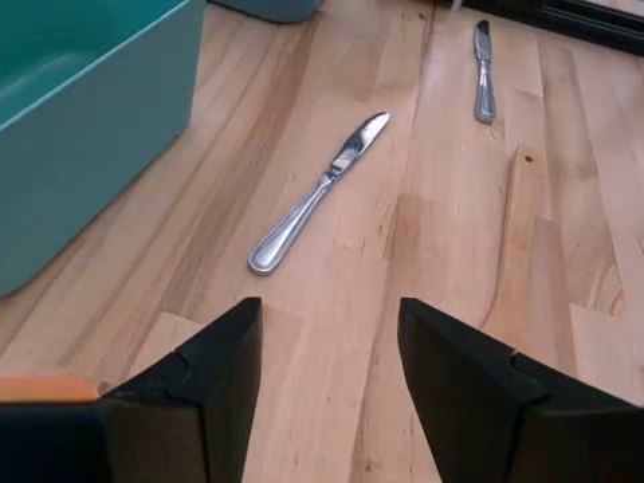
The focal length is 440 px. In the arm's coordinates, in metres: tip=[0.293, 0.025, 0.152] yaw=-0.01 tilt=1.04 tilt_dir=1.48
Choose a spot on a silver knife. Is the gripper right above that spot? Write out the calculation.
Silver knife: at (298, 220)
Spot straight below the gripper: (272, 463)
Gap right in the picture ≈ 0.012 m
Gap up in the picture ≈ 0.161 m
Picture right, in the arm's axes = (cos(yaw), sin(yaw)) = (cos(-0.01), sin(-0.01)) = (1.000, -0.010)
Picture up, in the arm's axes = (-sin(yaw), cos(yaw)) = (0.010, 1.000)
Move = gap right × picture right + gap up × picture up = 0.012 × (1.000, -0.010) + 0.161 × (0.010, 1.000) = (0.014, 0.161) m
New position = tip + move = (0.293, 0.025) + (0.014, 0.161) = (0.307, 0.186) m
Length of the move = √(0.014² + 0.161²) = 0.162 m
Lined up (within 0.02 m)? 0.162 ≥ 0.02, so no
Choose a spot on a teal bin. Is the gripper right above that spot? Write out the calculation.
Teal bin: at (8, 134)
Spot straight below the gripper: (272, 463)
Gap right in the picture ≈ -0.128 m
Gap up in the picture ≈ 0.098 m
Picture right, in the arm's axes = (cos(yaw), sin(yaw)) = (cos(-0.01), sin(-0.01)) = (1.000, -0.010)
Picture up, in the arm's axes = (-sin(yaw), cos(yaw)) = (0.010, 1.000)
Move = gap right × picture right + gap up × picture up = -0.128 × (1.000, -0.010) + 0.098 × (0.010, 1.000) = (-0.127, 0.099) m
New position = tip + move = (0.293, 0.025) + (-0.127, 0.099) = (0.166, 0.124) m
Length of the move = √((-0.127)² + 0.099²) = 0.161 m
Lined up (within 0.02 m)? 0.161 ≥ 0.02, so no
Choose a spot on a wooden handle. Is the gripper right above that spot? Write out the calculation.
Wooden handle: at (515, 248)
Spot straight below the gripper: (272, 463)
Gap right in the picture ≈ 0.185 m
Gap up in the picture ≈ 0.158 m
Picture right, in the arm's axes = (cos(yaw), sin(yaw)) = (cos(-0.01), sin(-0.01)) = (1.000, -0.010)
Picture up, in the arm's axes = (-sin(yaw), cos(yaw)) = (0.010, 1.000)
Move = gap right × picture right + gap up × picture up = 0.185 × (1.000, -0.010) + 0.158 × (0.010, 1.000) = (0.187, 0.156) m
New position = tip + move = (0.293, 0.025) + (0.187, 0.156) = (0.480, 0.181) m
Length of the move = √(0.187² + 0.156²) = 0.244 m
Lined up (within 0.02 m)? 0.244 ≥ 0.02, so no
